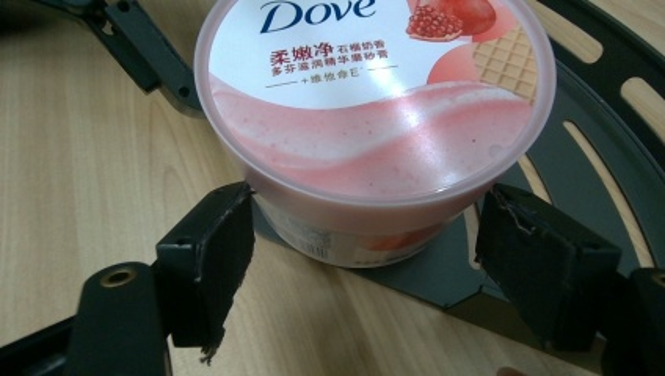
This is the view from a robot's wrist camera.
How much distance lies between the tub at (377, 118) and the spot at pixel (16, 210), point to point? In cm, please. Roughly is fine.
Roughly 19 cm in a straight line.
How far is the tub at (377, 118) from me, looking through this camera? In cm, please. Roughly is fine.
Its depth is about 7 cm.
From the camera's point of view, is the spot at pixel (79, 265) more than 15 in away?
No
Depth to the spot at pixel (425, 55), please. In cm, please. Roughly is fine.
It's roughly 8 cm from the lens.
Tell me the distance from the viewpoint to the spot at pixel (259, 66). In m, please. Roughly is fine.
The depth is 0.08 m.
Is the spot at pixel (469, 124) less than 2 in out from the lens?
No
